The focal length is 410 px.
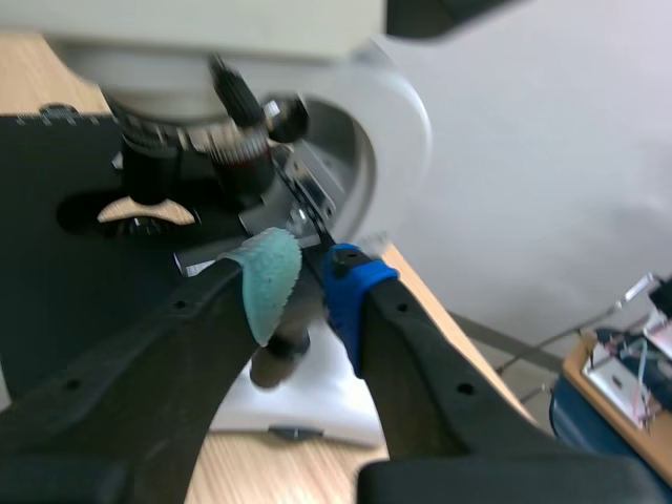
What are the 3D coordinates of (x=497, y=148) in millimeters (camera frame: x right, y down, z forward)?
(413, -271, 1096)

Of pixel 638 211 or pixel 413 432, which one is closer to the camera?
pixel 413 432

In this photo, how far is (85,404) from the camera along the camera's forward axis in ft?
0.191

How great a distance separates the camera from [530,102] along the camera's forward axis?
3.312ft

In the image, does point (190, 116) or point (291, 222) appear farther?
point (291, 222)

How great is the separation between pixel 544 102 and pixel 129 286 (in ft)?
3.588

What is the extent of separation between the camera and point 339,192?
0.229 m

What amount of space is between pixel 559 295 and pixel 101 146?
1.446m

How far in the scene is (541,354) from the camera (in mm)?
1530

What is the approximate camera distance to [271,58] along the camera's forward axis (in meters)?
0.120

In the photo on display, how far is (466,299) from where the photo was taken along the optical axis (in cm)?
145.0

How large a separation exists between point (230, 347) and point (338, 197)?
141 millimetres

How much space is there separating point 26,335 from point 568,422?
1.051 m

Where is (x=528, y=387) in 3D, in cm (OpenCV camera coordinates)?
(67.8, 50.4, 148.6)

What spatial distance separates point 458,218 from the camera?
124.8cm

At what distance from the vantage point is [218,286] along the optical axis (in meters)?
0.095

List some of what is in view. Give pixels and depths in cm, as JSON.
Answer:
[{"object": "lenses", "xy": [236, 146], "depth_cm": 14.4}]

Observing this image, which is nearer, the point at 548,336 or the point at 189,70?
the point at 189,70
